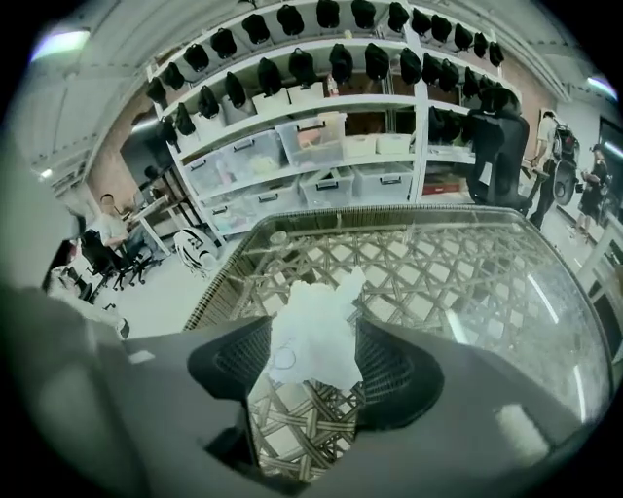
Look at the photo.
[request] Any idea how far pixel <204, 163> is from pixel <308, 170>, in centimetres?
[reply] Approximately 82.4 cm.
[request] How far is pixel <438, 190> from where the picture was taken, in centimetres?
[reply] Approximately 117.7 cm.
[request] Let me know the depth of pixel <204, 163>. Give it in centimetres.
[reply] Approximately 90.2 cm.
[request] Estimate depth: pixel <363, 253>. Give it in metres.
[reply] Approximately 0.201 m.
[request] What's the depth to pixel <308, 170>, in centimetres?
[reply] Approximately 98.2 cm.
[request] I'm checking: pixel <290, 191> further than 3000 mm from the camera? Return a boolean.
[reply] False
